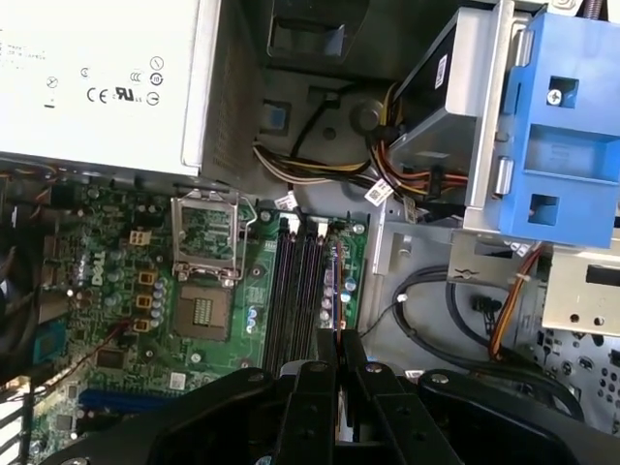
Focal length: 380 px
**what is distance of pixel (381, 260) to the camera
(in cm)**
30.0 cm.

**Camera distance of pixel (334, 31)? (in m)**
0.149 m.

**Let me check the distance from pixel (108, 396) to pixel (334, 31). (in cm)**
30.1 cm.

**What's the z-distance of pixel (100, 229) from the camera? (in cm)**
29.0 cm.

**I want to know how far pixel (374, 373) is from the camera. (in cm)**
11.4 cm.

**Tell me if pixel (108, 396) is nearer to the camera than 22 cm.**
Nope.

